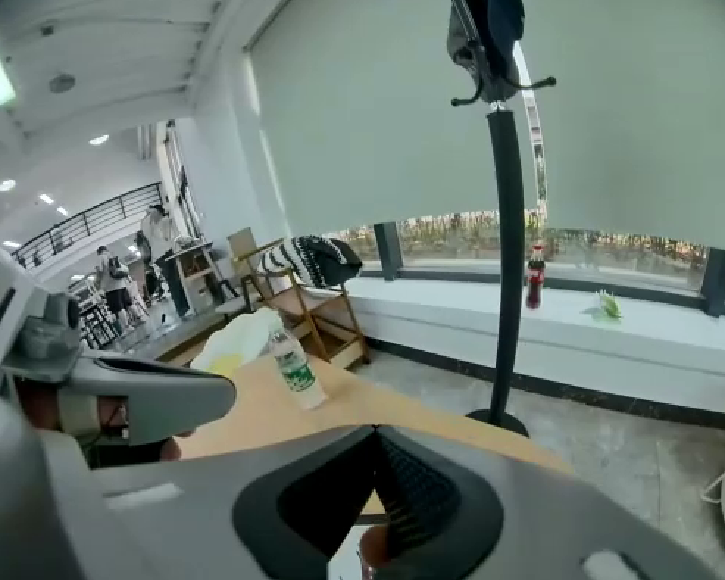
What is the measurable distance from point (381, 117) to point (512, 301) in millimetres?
1031

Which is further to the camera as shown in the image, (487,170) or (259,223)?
(259,223)

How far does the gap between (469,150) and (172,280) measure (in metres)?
3.136

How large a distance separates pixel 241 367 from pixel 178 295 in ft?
8.164

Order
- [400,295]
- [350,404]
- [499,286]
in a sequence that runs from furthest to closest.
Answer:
1. [400,295]
2. [499,286]
3. [350,404]

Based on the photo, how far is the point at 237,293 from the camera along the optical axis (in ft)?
6.445

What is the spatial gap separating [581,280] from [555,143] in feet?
1.914

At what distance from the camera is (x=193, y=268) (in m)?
2.392

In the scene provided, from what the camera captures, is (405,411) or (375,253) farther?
(375,253)

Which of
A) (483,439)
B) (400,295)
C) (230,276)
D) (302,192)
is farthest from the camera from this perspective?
(230,276)

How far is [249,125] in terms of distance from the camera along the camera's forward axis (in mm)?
1457

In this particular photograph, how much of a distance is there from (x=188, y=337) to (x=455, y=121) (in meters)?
2.679

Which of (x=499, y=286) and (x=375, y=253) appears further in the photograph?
(x=375, y=253)

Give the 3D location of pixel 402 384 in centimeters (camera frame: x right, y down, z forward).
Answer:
(20.6, 49.5, 108.2)

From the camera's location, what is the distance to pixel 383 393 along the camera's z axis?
1.514 feet

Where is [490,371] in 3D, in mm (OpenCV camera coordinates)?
(599, 373, 896)

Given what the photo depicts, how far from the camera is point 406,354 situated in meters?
1.238

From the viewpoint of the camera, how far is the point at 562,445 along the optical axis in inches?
20.66

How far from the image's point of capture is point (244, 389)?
59.2 centimetres

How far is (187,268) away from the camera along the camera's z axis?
233.5 centimetres

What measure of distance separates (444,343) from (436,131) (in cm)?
96.2

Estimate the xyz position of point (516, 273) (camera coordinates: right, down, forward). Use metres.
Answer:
(0.325, -0.043, 0.412)

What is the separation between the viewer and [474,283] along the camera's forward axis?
3.471 feet
